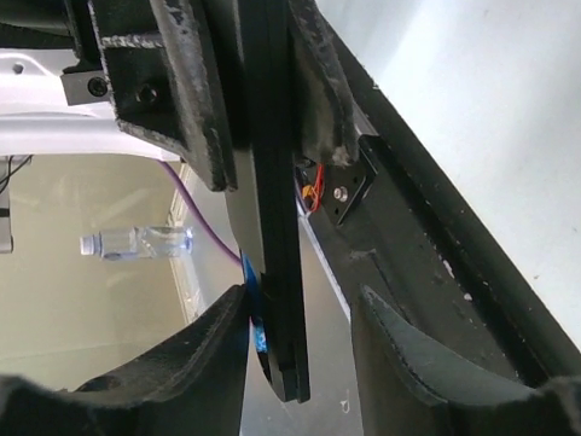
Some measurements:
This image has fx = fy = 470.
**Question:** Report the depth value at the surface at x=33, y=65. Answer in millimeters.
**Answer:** around 274 millimeters

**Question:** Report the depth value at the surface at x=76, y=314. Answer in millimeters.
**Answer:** around 1348 millimeters

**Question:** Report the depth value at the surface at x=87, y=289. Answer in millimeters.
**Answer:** around 1360 millimeters

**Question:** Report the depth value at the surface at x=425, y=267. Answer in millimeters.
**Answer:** around 352 millimeters

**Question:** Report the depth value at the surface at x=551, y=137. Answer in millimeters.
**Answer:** around 268 millimeters

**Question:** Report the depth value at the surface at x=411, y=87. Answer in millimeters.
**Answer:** around 370 millimeters

